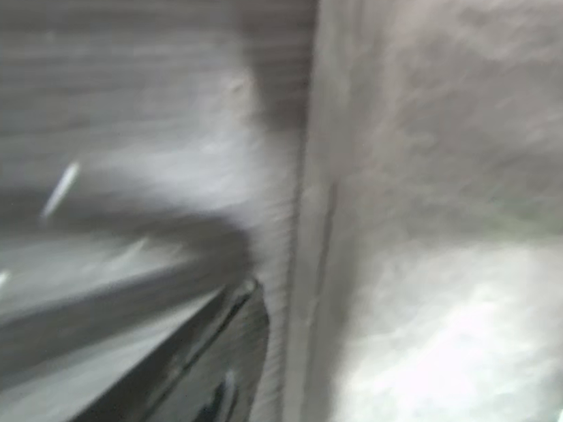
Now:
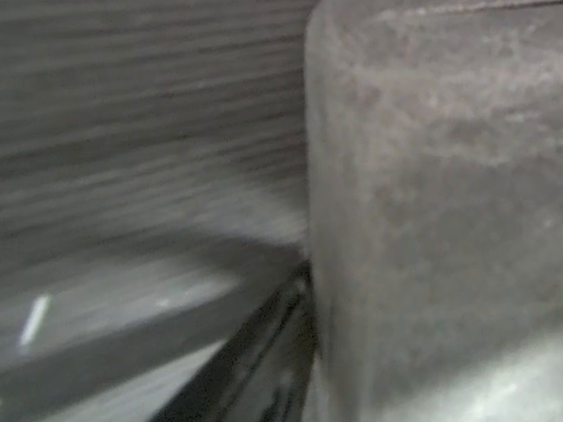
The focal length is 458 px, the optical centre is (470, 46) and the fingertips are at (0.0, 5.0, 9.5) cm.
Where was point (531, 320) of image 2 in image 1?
[514, 235]
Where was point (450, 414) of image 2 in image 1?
[432, 315]
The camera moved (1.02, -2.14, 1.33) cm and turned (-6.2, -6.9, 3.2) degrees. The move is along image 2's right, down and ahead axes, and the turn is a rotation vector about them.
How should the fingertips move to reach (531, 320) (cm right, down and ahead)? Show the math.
Match in image 1: (514, 235)
Lens distortion: small
Corrected for the turn = (514, 235) rotated by (6.2, 6.9, -3.2) degrees = (577, 178)
Parallax in y = 178 − 320 = -142 px
Pixels from centre = 178 − 46 = 132 px
Depth = (focal length × move down − pixels from centre × move ahead) / parallax = (458 × (-2.14) − 132 × 1.33) / (-142) = (-980.12 − 175.56) / (-142) = -1155.68 / (-142) = 8.1 cm
Right of the camera ≈ 1.1 cm
Down from the camera ≈ 4.6 cm
Offset = (right, down, depth) − fingertips = (1.1, 4.6, 8.1) − (0.0, 5.0, 9.5) = (1.1, -0.4, -1.4) cm
Would the fingertips close on that exact spot? maybe
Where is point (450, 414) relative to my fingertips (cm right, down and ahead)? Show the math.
Match in image 1: (432, 315)
Lens distortion: small
Corrected for the turn = (432, 315) rotated by (6.2, 6.9, -3.2) degrees = (501, 252)
Parallax in y = 252 − 414 = -162 px
Pixels from centre = 252 − 46 = 206 px
Depth = (focal length × move down − pixels from centre × move ahead) / parallax = (458 × (-2.14) − 206 × 1.33) / (-162) = (-980.12 − 273.98) / (-162) = -1254.1 / (-162) = 7.7 cm
Right of the camera ≈ -0.3 cm
Down from the camera ≈ 5.8 cm
Offset = (right, down, depth) − fingertips = (-0.3, 5.8, 7.7) − (0.0, 5.0, 9.5) = (-0.3, 0.8, -1.8) cm
Would the fingertips close on that exact spot? yes
